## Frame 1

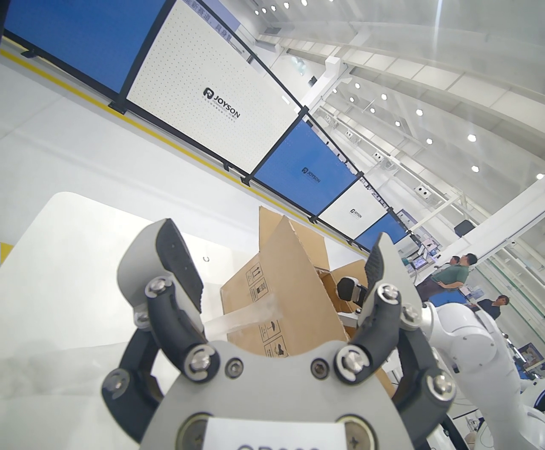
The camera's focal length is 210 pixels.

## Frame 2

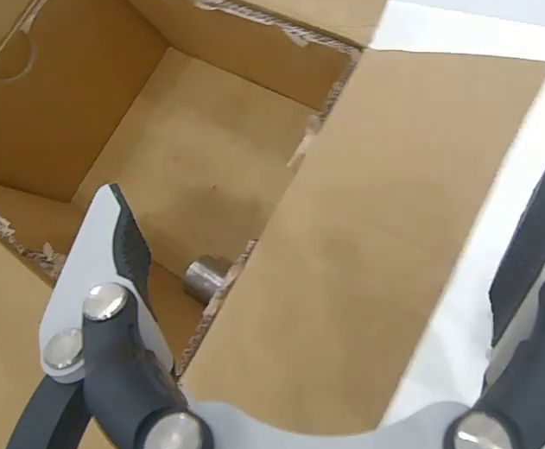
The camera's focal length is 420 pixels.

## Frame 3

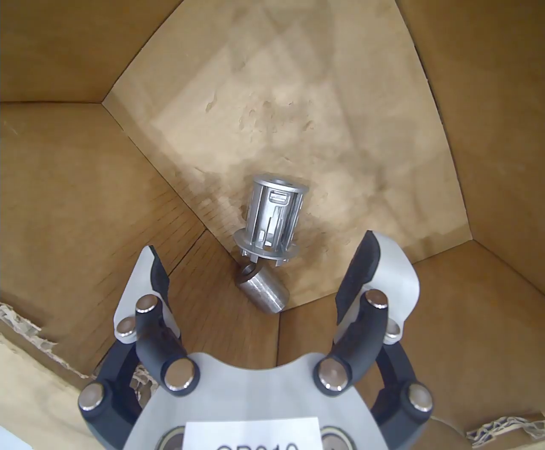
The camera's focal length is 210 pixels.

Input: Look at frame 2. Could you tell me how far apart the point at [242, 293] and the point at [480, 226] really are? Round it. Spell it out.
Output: twenty-four centimetres
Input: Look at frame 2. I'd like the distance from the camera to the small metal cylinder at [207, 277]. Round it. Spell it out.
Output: forty centimetres
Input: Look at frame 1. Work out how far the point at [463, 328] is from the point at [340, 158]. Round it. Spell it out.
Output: two hundred eighty-three centimetres
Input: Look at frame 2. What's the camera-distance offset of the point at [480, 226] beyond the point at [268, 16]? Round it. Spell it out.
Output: eight centimetres
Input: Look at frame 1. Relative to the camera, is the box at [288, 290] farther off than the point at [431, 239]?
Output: no
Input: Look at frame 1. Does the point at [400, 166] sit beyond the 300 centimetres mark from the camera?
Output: yes
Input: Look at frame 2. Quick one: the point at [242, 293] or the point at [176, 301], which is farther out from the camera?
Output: the point at [176, 301]
